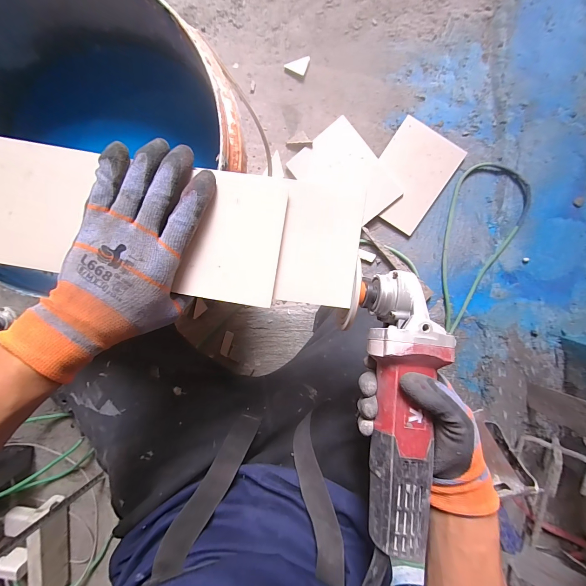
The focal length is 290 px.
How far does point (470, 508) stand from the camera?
262 millimetres

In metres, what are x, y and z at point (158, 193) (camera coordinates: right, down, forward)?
(-0.106, -0.078, 0.230)

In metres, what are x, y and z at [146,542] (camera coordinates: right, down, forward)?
(-0.163, 0.278, 0.326)

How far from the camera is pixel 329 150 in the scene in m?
0.579

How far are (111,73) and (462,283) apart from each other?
67.9cm

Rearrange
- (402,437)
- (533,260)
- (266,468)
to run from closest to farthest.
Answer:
(402,437) → (266,468) → (533,260)

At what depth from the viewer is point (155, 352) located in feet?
1.342

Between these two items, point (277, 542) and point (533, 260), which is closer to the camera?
point (277, 542)

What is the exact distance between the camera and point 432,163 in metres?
0.584

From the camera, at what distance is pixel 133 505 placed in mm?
363

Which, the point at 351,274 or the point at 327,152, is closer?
the point at 351,274

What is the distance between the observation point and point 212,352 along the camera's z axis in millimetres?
638

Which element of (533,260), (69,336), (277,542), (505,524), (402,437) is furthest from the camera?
(533,260)

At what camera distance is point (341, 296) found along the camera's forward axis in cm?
26.8

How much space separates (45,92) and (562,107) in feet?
2.774

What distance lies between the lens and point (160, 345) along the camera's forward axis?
419 mm

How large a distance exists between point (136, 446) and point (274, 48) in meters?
0.719

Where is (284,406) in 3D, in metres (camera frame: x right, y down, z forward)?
(-0.011, 0.158, 0.409)

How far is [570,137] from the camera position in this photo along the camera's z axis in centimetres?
57.2

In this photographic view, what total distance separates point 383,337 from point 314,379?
0.599 feet

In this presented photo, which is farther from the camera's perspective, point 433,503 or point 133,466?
point 133,466

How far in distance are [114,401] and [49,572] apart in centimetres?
63.4

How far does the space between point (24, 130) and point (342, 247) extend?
0.409 metres
